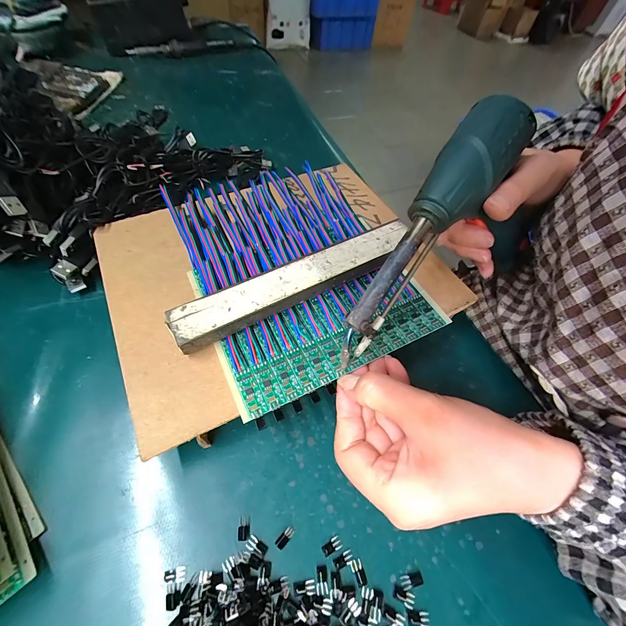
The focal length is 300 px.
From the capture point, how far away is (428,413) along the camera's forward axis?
0.152m

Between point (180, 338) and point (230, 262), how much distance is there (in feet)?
0.264

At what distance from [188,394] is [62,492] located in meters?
0.097

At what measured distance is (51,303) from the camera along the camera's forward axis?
0.254m

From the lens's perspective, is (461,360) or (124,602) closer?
(124,602)

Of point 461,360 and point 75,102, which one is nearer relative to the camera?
point 461,360

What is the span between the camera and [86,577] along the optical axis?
164 mm

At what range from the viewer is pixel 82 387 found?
0.717 feet

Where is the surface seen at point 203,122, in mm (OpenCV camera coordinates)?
(-165, -285, 446)

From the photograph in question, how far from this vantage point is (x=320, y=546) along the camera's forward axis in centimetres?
17.6

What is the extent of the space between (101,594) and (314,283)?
215 millimetres

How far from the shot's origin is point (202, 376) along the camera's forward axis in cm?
19.4

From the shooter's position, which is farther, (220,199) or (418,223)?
(220,199)

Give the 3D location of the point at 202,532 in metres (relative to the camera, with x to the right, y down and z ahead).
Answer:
(-0.066, 0.131, 0.178)

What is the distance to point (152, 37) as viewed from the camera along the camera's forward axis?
583mm

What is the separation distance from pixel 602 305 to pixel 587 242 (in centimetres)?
4.0

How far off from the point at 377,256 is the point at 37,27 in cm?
68.4

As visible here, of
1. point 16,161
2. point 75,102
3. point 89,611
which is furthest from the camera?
point 75,102

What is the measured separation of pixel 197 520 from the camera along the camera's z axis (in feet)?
0.594

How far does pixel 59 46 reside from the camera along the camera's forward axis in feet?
1.654

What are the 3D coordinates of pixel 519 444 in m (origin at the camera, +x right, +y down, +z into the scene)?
(0.096, 0.061, 0.138)

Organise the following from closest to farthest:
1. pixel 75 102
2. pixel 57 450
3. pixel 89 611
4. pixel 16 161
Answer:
pixel 89 611, pixel 57 450, pixel 16 161, pixel 75 102

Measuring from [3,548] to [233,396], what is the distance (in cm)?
13.8
